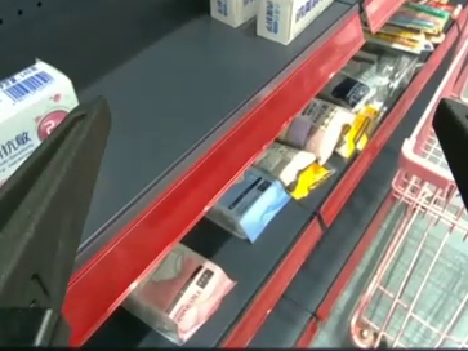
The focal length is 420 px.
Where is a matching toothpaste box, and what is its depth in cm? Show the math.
Location: (253, 199)
Edges: (228, 229), (273, 176)
Apparent size = sqrt((273 - 228)**2 + (229 - 176)**2) = 70 px
Actual size ~ 12.8 cm
Distance = focal length * actual size / apparent size = 420 * 12.8 / 70 = 76.8 cm
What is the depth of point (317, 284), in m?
1.10
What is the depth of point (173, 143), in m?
0.33
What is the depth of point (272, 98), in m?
0.38
